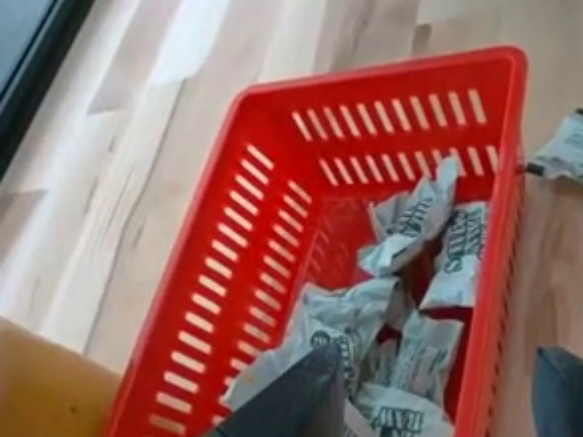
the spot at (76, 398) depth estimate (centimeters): 20.9
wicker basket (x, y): Can't see any wicker basket.
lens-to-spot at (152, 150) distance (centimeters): 36.7
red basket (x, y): (236, 238)
